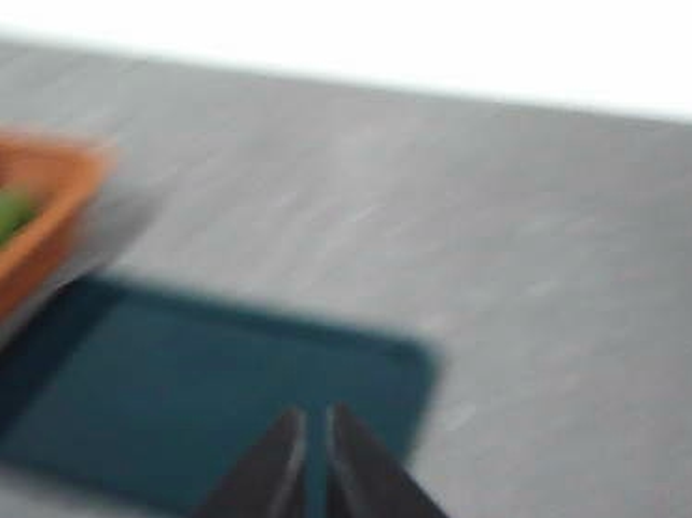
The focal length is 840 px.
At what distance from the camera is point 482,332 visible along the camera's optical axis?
0.547 m

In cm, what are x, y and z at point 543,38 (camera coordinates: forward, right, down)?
(77.0, 18.0, -20.2)

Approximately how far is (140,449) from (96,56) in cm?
56.4

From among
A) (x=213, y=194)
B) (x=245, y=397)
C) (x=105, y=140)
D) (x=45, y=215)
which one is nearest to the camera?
(x=245, y=397)

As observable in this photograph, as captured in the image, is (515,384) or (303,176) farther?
(303,176)

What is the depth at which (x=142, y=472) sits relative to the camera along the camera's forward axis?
0.453 metres

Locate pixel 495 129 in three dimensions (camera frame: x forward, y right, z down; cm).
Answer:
(76.2, 13.4, -11.7)

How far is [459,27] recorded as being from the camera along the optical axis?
0.789 m

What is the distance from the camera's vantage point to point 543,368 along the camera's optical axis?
1.712ft

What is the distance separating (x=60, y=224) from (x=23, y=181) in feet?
0.312

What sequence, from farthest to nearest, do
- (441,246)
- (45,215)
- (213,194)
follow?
(213,194) > (441,246) > (45,215)

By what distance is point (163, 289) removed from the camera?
57.6 cm

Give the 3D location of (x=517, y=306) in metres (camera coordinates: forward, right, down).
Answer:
(0.568, 0.114, 0.032)

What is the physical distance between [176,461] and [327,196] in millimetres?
282

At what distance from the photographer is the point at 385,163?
0.717m

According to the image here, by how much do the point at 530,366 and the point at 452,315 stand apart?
63 millimetres

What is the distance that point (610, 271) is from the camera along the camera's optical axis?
0.599 metres

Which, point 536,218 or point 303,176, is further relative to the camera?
point 303,176

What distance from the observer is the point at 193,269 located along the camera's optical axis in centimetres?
60.2

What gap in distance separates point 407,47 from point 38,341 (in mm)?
461

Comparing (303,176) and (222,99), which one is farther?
(222,99)

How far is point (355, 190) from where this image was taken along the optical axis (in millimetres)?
683

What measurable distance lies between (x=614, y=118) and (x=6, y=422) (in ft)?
1.883
